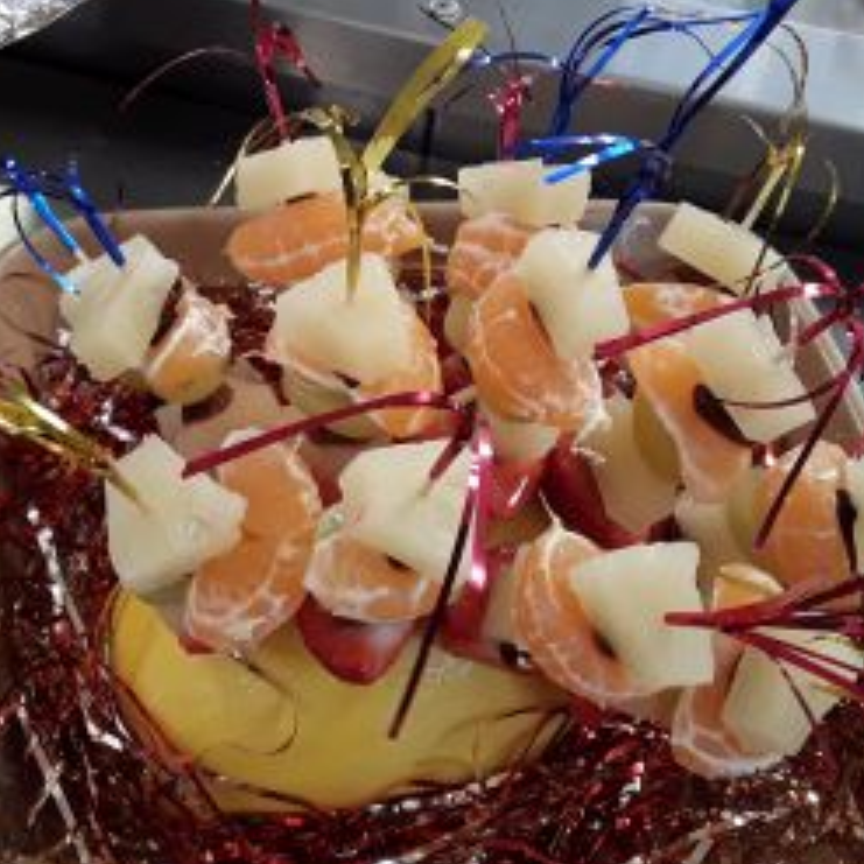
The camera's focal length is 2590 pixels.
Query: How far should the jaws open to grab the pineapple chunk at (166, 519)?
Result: roughly 1.0 inches
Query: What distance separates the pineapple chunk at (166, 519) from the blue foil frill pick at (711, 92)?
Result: roughly 4.9 inches
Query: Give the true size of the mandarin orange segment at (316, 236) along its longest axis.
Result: roughly 1.5 inches
